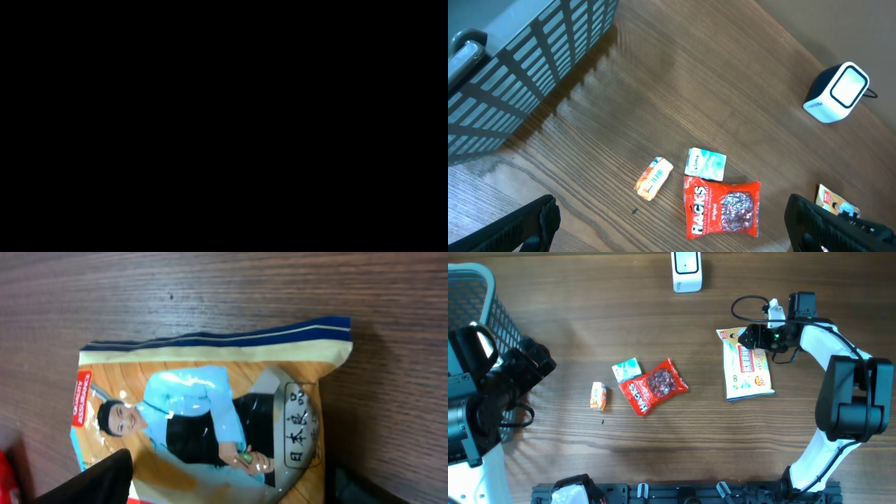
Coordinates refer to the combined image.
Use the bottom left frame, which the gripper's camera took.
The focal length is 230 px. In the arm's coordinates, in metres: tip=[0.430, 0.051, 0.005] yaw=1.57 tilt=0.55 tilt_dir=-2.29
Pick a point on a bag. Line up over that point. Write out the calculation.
Bag: at (211, 393)
Where the gripper would land: (221, 460)
Error right in the picture ≈ 0.004 m
Error up in the picture ≈ 0.030 m
Picture right, in the arm's axes = (cos(yaw), sin(yaw)) = (cos(1.57), sin(1.57)) = (0.001, 1.000)
Picture up, in the arm's axes = (-sin(yaw), cos(yaw)) = (-1.000, 0.001)
Move = error right * picture right + error up * picture up = 0.004 * (0.001, 1.000) + 0.030 * (-1.000, 0.001) = (-0.030, 0.004) m
Target = tip + move = (0.430, 0.051) + (-0.030, 0.004) = (0.400, 0.055) m
Length of the move = sqrt((-0.030)^2 + 0.004^2) = 0.030 m
Lined up already (within 0.02 m)? 0.030 >= 0.02, so no
